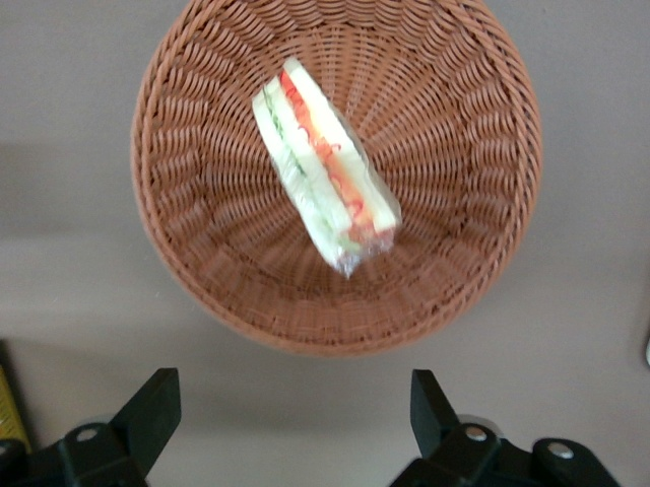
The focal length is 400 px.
Taking the basket @ (204, 254) as the reference point, is the sandwich to the right or to the left in the picture?
A. right
B. left
=> A.
Which vertical direction in the frame moves the gripper toward the basket @ (204, 254)?
A. down
B. up
=> B.
In this photo, would you say the sandwich is down or up from the basket @ (204, 254)?
A. down
B. up
=> B.
